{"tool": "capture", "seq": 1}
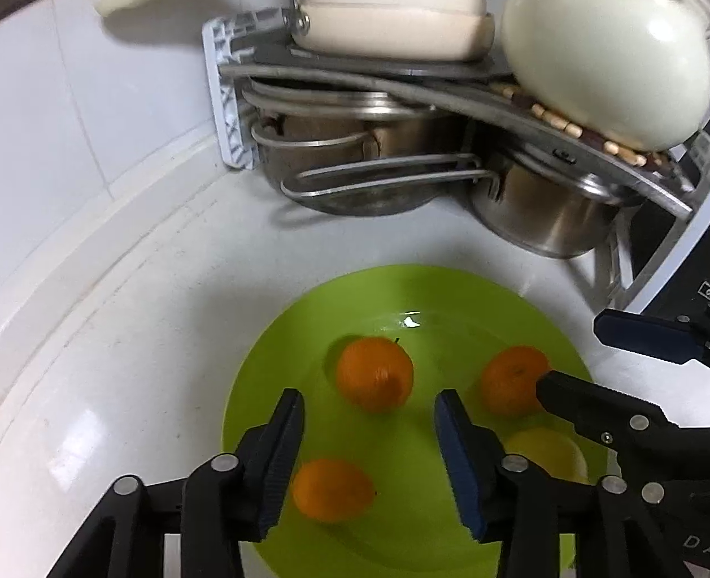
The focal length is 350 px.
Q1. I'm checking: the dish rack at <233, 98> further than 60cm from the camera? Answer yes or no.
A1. no

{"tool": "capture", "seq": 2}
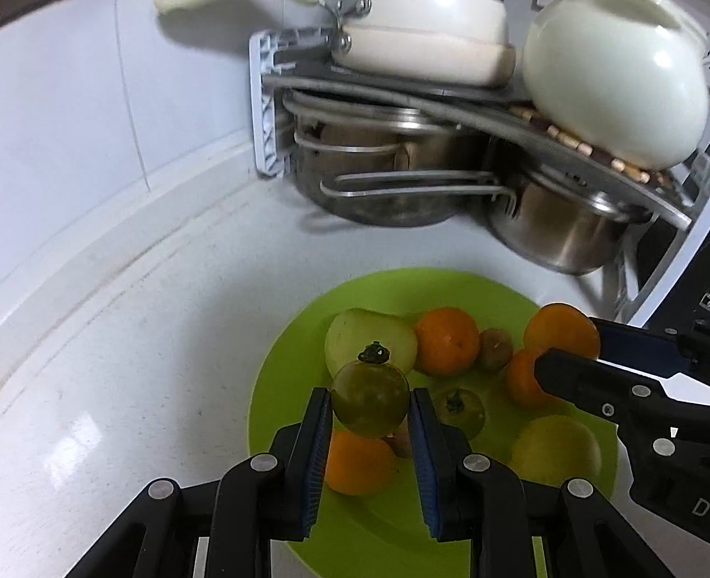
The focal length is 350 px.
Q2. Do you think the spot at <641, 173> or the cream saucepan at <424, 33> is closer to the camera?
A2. The spot at <641, 173> is nearer.

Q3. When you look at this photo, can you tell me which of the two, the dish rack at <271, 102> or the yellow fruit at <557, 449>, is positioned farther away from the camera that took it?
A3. The dish rack is the farther one.

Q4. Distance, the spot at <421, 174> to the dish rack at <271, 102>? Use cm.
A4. Somewhere around 16.8cm.

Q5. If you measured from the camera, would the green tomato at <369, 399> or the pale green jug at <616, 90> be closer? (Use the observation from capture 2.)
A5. The green tomato, by the look of it.

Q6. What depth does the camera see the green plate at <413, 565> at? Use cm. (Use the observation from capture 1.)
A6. Roughly 12.9cm from the viewpoint.

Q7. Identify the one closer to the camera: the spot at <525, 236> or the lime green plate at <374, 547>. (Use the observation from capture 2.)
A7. The lime green plate at <374, 547> is in front.

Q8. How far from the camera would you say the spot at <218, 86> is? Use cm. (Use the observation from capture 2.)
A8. Around 28.2cm.

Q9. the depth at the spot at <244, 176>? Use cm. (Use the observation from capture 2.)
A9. Depth: 35.7cm.

